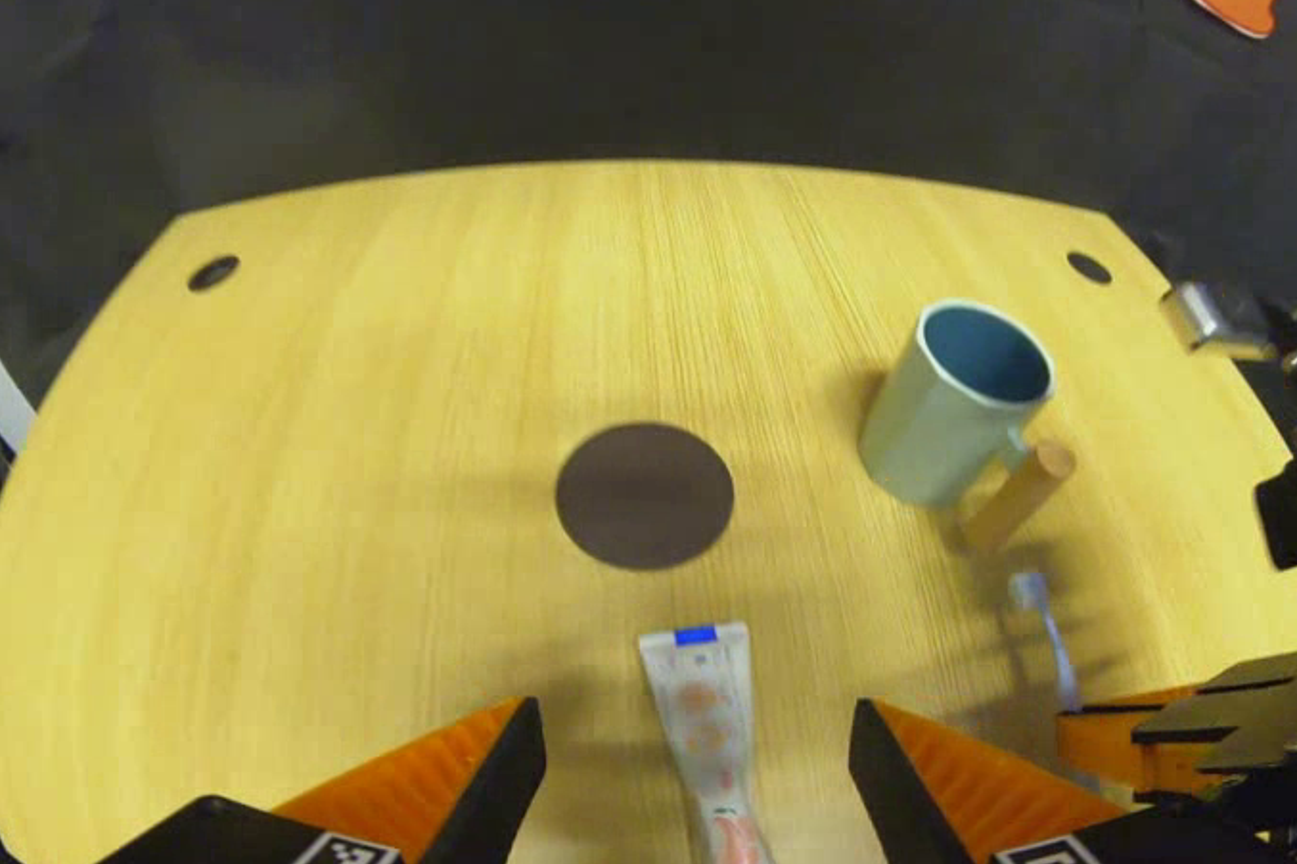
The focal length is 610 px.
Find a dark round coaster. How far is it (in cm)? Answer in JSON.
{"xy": [646, 485], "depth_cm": 35.0}
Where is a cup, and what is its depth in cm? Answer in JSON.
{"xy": [970, 432], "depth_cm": 29.5}
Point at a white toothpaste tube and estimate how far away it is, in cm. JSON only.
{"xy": [705, 753], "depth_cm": 24.2}
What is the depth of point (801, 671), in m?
0.290
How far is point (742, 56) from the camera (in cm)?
50.4
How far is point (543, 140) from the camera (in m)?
0.568
